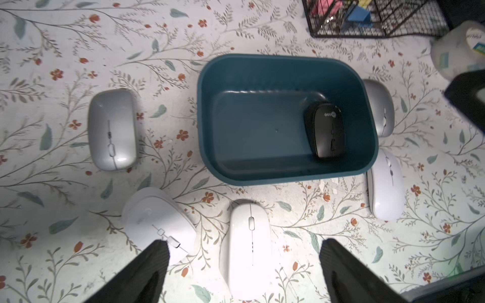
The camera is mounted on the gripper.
(1) For the storage box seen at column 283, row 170, what's the left/right correction for the gripper (mm)? Reply in plain English.
Solution: Centering the tool tip on the storage box calls for a sideways translation of 65 mm to the right.
(2) For the silver mouse, what's the left/right correction for the gripper (mm)? Reply in plain English.
Solution: Centering the tool tip on the silver mouse calls for a sideways translation of 168 mm to the left.
(3) remaining fingertip advance to the silver mouse (mm)? Reply in plain English.
Solution: The silver mouse lies ahead of the gripper tips, along the gripper axis, by 146 mm.
(4) Along the approach axis only, how far from the fingertips to the storage box (mm)? Reply in plain English.
Solution: Looking down the gripper's axis, the fingertips are behind the storage box by 163 mm.
